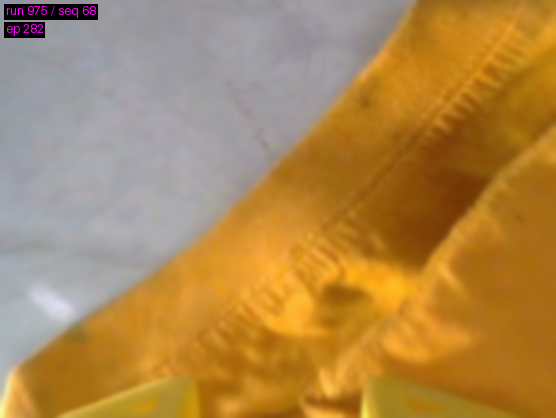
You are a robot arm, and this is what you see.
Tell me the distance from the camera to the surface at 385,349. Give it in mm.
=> Approx. 119 mm.
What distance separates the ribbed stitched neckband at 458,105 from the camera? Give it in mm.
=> Approx. 131 mm.
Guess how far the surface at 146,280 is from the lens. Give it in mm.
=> Approx. 147 mm.
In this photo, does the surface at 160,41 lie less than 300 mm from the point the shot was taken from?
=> Yes.
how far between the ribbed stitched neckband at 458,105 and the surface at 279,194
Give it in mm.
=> Approx. 47 mm.
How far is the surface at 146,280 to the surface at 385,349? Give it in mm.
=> Approx. 64 mm.
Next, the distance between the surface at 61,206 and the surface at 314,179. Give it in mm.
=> Approx. 64 mm.
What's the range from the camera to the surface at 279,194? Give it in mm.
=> Approx. 140 mm.
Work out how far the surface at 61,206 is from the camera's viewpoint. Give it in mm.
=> Approx. 144 mm.
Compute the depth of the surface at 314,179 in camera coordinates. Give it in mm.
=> Approx. 138 mm.
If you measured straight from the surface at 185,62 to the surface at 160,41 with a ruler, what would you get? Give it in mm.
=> Approx. 8 mm.
